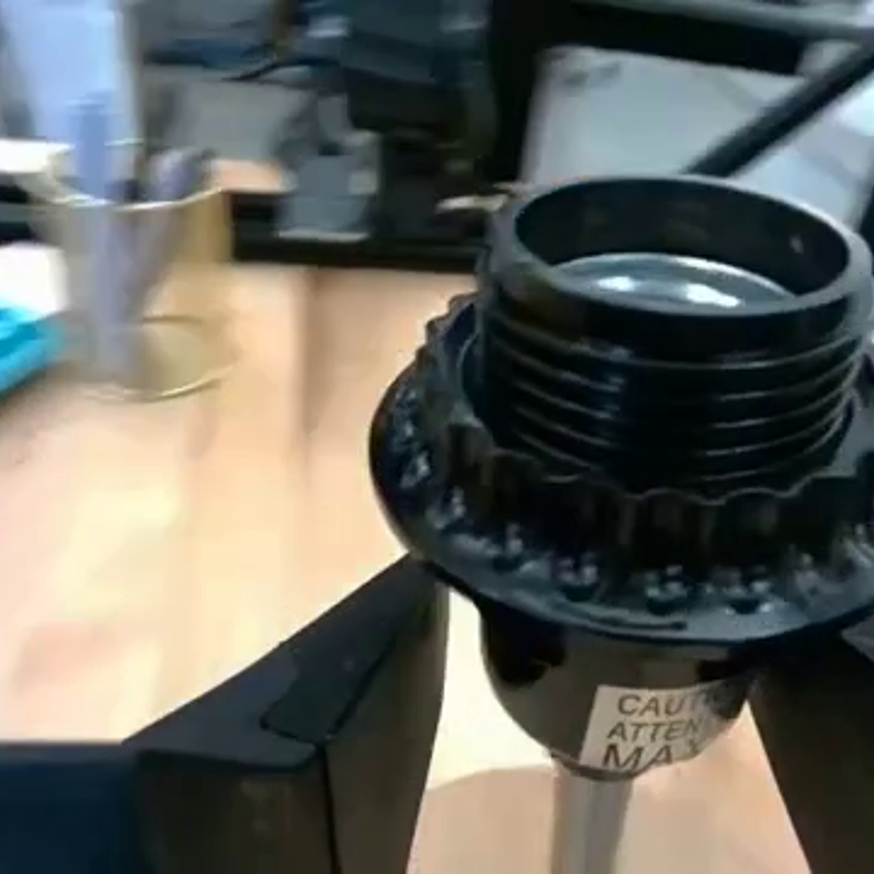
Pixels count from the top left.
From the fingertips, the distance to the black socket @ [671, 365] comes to 5 centimeters.
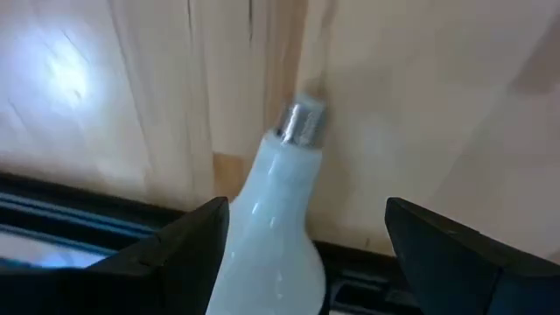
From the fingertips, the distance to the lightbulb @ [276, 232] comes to 5 centimeters.
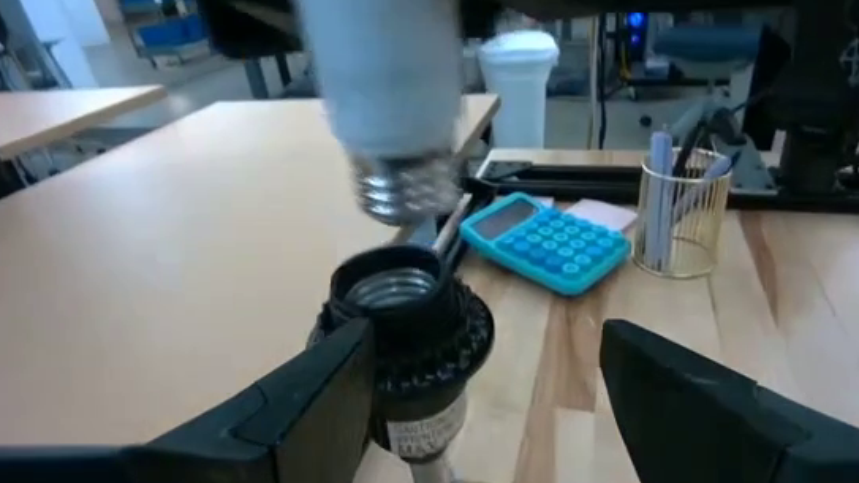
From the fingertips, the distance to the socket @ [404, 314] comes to 3 centimeters.
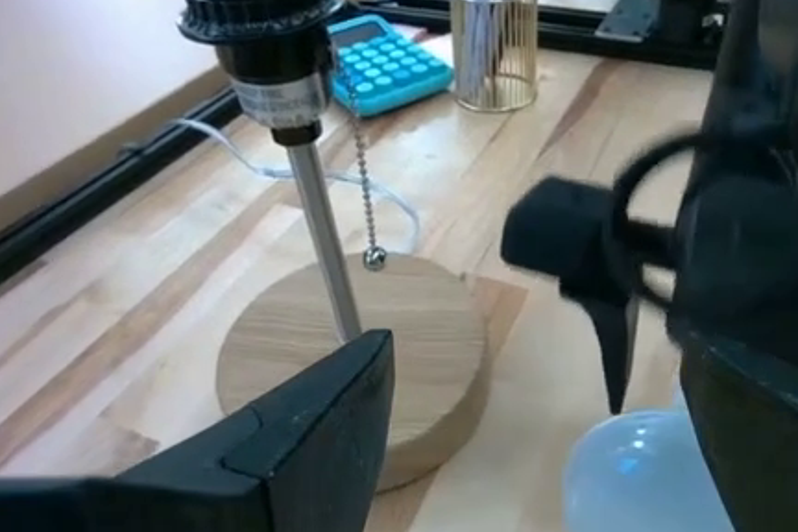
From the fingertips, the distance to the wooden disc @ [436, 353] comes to 20 centimeters.
